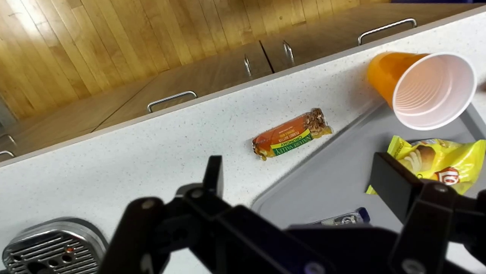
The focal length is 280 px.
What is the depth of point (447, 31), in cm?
40.1
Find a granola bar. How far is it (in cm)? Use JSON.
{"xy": [291, 135], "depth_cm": 44.0}
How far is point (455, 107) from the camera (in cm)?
33.1
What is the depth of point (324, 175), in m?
0.499
